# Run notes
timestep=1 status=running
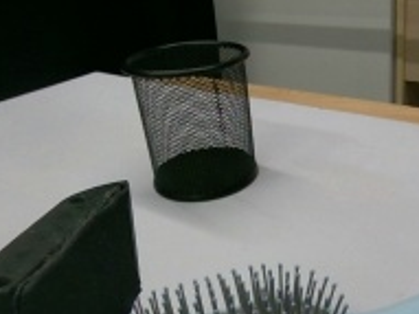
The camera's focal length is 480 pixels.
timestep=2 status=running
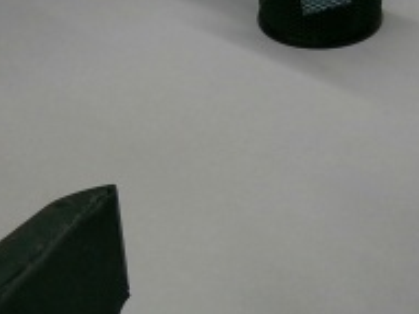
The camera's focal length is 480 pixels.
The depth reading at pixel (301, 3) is 27.5 cm.
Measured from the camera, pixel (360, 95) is 24.9 cm away.
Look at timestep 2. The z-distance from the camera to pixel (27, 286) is 6.7 cm.
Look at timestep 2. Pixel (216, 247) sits 19.0 cm from the camera.
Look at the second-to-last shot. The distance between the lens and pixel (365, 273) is 25.0 cm.
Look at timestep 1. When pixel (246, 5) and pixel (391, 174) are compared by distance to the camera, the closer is pixel (391, 174).
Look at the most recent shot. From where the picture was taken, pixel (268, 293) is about 17.0 cm away.
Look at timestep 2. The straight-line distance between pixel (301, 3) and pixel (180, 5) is 11.0 cm.
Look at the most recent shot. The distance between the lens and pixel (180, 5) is 35.6 cm.
